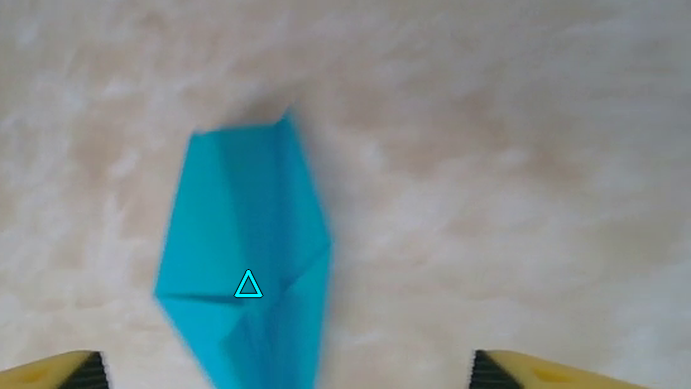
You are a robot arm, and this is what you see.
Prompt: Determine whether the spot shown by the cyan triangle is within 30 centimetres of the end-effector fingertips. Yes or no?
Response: yes

